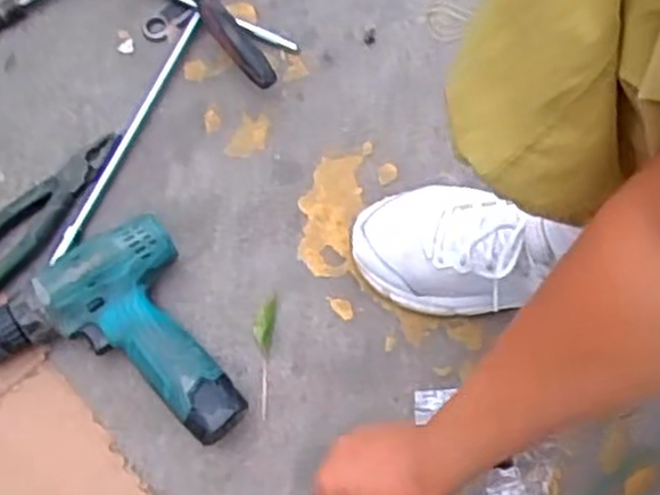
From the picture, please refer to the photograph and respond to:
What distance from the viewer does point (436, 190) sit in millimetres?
701

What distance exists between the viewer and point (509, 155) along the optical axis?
0.42m

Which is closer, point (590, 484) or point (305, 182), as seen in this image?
point (590, 484)

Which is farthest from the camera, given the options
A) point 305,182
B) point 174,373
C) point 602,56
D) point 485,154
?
point 305,182

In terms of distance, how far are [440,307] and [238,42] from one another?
11.33 inches

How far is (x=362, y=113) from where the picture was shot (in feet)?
2.53

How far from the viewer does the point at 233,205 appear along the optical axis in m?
0.74

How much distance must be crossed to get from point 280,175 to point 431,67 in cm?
17.4

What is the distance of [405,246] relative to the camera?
2.220 ft

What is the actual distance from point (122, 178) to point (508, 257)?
345 mm

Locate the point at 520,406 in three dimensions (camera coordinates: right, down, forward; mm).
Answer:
(97, 81, 442)

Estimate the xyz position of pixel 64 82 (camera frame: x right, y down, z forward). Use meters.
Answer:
(-0.245, -0.152, 0.775)

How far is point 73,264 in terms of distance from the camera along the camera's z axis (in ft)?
2.18

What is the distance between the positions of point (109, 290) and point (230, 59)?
0.24m

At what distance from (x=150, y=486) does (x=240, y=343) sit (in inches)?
5.21

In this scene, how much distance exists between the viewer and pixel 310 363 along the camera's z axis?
0.70 meters

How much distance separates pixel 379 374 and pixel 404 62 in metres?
0.29

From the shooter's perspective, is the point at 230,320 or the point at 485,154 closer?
the point at 485,154

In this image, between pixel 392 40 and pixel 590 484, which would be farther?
pixel 392 40

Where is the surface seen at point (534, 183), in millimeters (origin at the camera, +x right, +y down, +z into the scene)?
(101, -32, 429)

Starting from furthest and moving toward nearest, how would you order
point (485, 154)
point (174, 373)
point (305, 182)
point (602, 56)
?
point (305, 182)
point (174, 373)
point (485, 154)
point (602, 56)

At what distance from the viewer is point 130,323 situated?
666 mm

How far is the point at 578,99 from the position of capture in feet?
1.23
